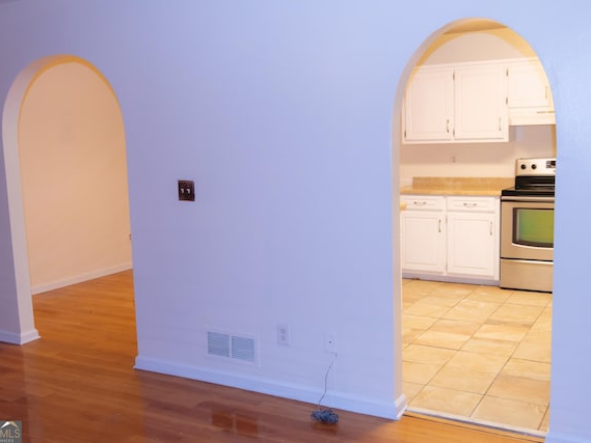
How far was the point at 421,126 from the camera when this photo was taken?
6414 mm

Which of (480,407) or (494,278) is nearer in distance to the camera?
(480,407)

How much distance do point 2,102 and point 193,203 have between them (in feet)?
5.72

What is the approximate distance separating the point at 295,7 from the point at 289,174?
2.84ft

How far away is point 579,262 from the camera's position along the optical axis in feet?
9.20

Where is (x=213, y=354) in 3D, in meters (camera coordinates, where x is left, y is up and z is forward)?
(0.50, -0.81, 3.87)

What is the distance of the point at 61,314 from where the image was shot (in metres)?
5.45

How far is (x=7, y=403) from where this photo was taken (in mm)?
3666

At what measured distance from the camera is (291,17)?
10.9 ft

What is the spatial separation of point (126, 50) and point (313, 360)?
2.15 metres

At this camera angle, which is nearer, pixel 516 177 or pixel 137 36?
pixel 137 36

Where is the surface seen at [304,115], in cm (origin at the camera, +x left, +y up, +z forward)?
(-5, 56, 337)

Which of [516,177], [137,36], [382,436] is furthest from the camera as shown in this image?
[516,177]

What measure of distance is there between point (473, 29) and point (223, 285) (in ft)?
12.5

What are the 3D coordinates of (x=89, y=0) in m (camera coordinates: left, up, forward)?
(1.28, 1.38, 3.97)

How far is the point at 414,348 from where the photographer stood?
174 inches

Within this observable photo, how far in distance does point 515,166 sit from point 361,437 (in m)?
3.86

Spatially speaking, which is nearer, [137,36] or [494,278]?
[137,36]

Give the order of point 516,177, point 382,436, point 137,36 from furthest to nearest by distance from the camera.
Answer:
point 516,177, point 137,36, point 382,436

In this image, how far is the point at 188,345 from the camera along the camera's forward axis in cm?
396

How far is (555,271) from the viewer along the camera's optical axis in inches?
112

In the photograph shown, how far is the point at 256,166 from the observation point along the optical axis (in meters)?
3.56

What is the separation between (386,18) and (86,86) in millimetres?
4425
